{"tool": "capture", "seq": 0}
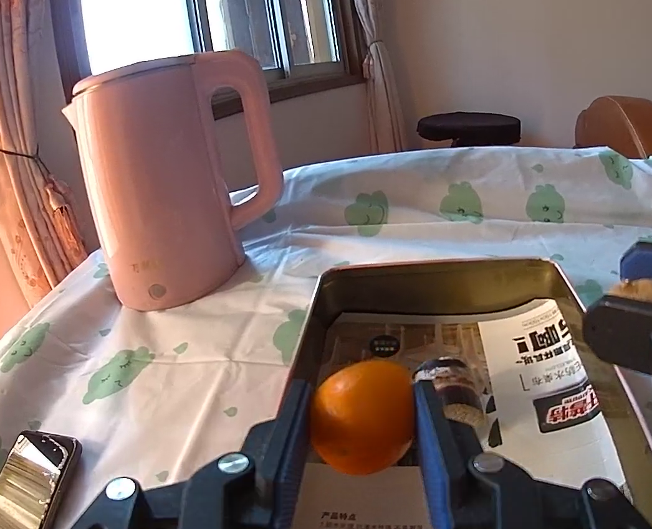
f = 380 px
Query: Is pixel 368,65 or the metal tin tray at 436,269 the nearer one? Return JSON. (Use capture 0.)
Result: {"estimate": "metal tin tray at 436,269"}
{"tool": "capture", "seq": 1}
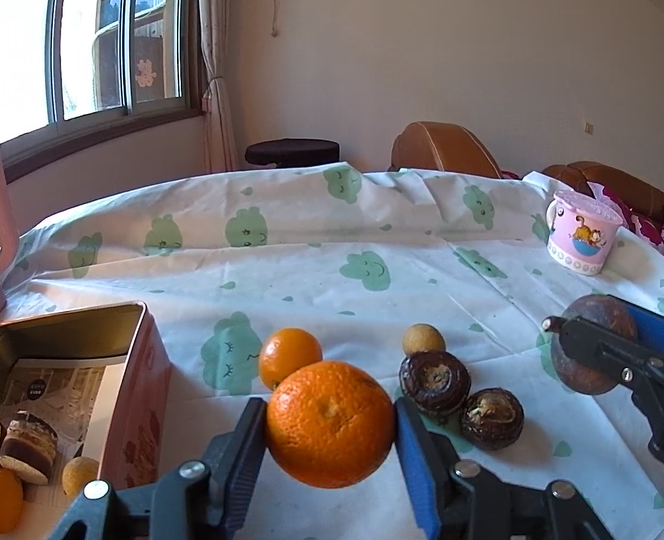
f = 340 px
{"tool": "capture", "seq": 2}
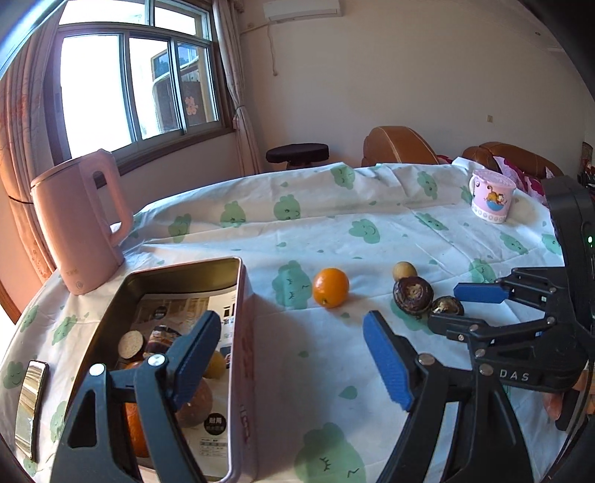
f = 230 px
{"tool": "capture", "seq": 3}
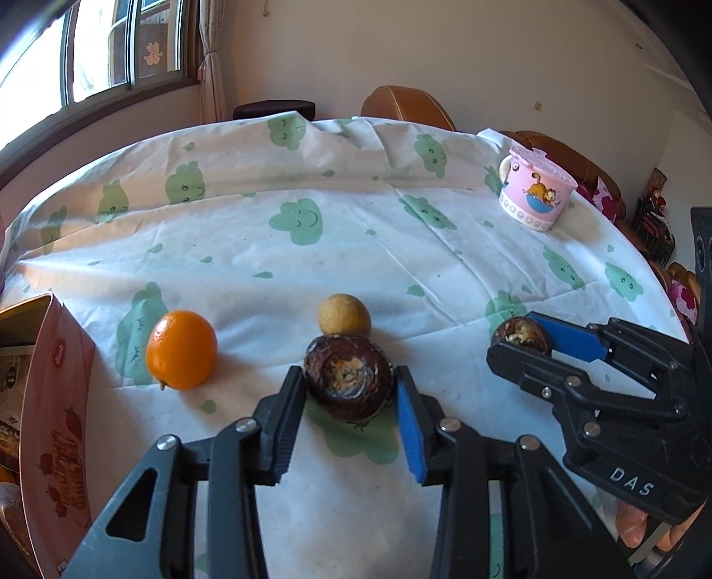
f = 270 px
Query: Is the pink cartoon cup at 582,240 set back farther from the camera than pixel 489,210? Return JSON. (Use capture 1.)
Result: {"estimate": false}
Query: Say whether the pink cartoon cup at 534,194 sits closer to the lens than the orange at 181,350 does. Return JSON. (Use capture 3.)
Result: {"estimate": false}
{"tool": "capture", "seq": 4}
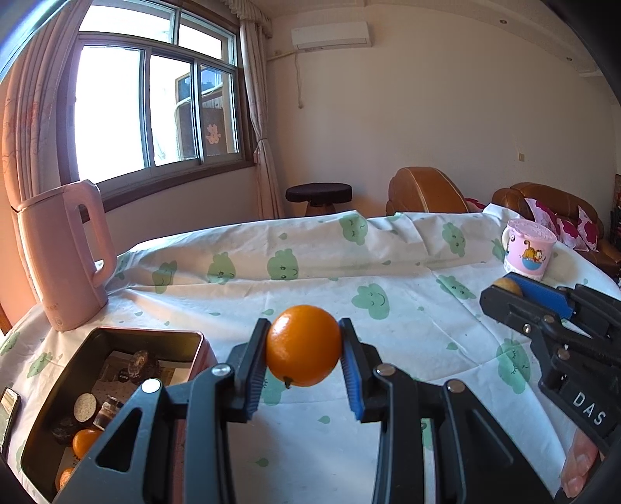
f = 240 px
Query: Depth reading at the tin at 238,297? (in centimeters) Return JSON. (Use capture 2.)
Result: {"estimate_cm": 17.5}
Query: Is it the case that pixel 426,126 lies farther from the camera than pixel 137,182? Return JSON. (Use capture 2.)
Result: {"estimate": true}
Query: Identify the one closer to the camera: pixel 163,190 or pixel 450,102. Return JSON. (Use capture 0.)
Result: {"estimate": "pixel 163,190"}
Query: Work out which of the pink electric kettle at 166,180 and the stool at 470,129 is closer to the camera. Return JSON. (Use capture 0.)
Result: {"estimate": "pink electric kettle"}
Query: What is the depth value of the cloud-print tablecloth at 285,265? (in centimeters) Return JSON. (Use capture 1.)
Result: {"estimate_cm": 30.7}
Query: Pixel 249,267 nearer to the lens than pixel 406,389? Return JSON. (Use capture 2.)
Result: {"estimate": false}
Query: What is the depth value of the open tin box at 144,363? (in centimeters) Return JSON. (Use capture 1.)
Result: {"estimate_cm": 14.8}
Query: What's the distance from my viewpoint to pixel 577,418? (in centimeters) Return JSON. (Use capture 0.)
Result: {"estimate_cm": 14.8}
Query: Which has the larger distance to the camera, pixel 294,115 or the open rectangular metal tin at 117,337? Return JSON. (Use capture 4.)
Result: {"estimate": "pixel 294,115"}
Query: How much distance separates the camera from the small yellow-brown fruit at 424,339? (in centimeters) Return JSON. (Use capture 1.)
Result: {"estimate_cm": 19.4}
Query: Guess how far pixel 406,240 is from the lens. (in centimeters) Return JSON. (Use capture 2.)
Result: {"estimate_cm": 28.7}
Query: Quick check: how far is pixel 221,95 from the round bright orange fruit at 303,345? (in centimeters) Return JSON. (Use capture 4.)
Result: {"estimate_cm": 236.8}
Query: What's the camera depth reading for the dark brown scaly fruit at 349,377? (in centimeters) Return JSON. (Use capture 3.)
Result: {"estimate_cm": 10.7}
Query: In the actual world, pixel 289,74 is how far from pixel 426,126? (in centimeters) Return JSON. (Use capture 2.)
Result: {"estimate_cm": 157.5}
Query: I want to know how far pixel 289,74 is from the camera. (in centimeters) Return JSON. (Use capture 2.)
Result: {"estimate_cm": 185.2}
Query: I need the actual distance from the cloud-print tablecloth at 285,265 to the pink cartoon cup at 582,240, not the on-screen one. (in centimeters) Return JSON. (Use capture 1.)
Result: {"estimate_cm": 34.8}
